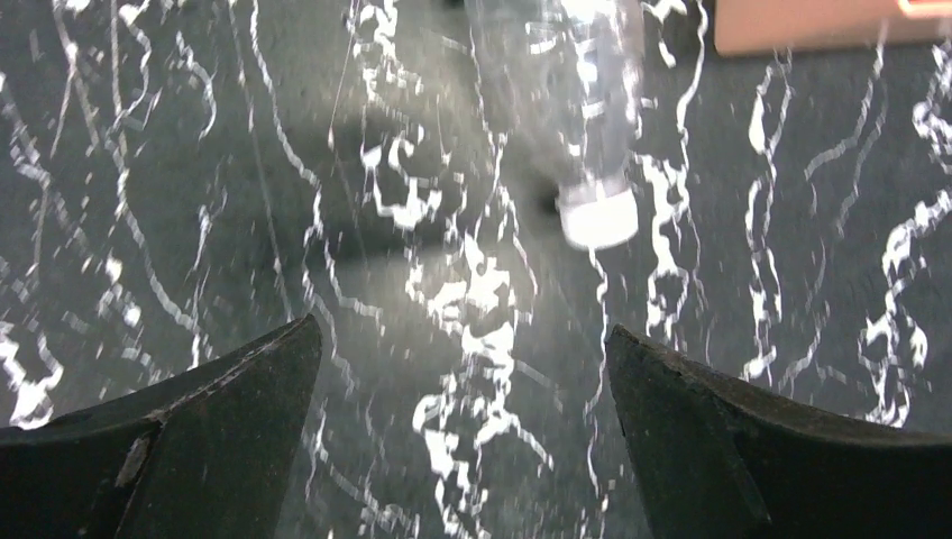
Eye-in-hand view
The axial distance from the jaws to the white bottle cap at <600, 224> is 2.5 inches.
The axial distance from the jaws to the plastic bottle at <560, 47> is 3.5 inches.
The white bottle cap at <600, 224> is positioned to the gripper's right.
With respect to the fingers, the plastic bottle at <560, 47> is located on the right.
